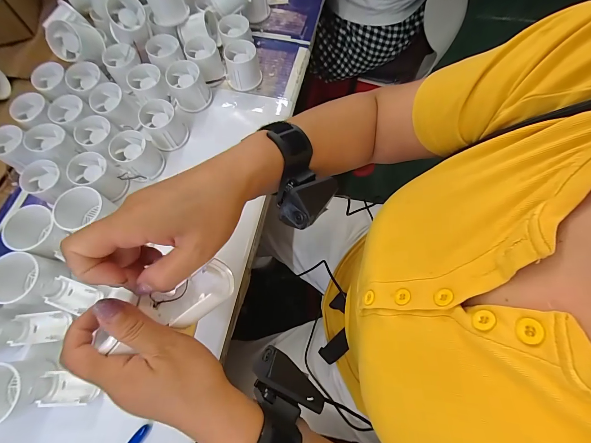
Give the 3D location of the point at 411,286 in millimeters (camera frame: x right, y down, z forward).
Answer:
(88, 51, 212)

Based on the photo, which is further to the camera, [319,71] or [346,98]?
[319,71]

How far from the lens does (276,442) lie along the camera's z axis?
19.5 cm

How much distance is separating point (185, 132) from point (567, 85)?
1.394 feet

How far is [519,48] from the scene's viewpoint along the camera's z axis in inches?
7.74

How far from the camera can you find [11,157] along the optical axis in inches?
14.87

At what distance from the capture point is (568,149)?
0.154 metres

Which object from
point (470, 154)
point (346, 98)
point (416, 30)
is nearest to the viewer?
point (470, 154)

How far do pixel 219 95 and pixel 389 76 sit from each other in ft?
1.822

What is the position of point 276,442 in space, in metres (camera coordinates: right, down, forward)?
(-0.014, 0.161, 0.195)

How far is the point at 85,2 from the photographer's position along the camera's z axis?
0.473m

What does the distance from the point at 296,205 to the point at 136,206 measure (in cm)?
11.4

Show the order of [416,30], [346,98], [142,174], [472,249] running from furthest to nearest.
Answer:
1. [416,30]
2. [142,174]
3. [346,98]
4. [472,249]

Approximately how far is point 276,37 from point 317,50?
259mm

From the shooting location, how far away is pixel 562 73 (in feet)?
0.551

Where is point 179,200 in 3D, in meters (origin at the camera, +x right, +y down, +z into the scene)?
(-0.075, -0.013, 0.175)

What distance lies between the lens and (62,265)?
34.0 cm

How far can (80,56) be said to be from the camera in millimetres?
403

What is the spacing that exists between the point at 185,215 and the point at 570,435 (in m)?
0.222

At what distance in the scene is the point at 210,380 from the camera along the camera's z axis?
0.626 feet

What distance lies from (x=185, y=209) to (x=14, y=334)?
0.326 m

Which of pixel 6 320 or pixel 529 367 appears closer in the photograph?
pixel 529 367

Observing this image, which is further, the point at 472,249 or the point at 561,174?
the point at 472,249
